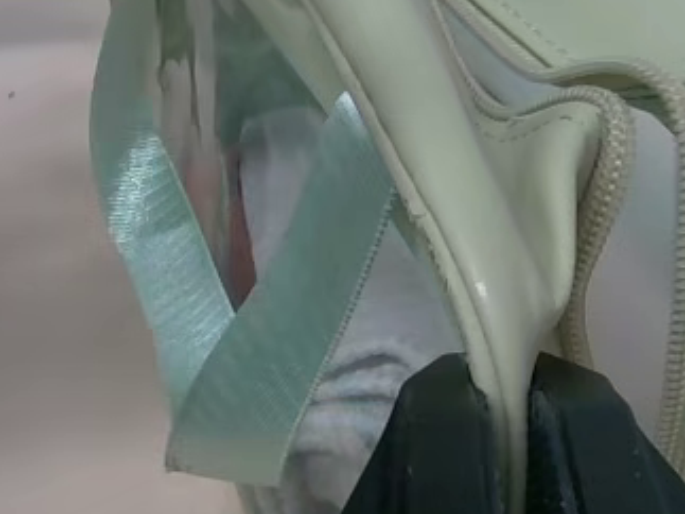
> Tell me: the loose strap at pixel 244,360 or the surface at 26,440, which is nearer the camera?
Closer: the loose strap at pixel 244,360
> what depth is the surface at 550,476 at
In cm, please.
Maybe 7.2 cm.
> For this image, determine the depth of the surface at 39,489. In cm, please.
Its depth is about 24.5 cm.
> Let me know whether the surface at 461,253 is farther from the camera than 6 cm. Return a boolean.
True
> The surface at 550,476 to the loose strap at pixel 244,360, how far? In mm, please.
Around 77 mm, point to point.
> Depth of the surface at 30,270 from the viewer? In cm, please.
31.7 cm from the camera.
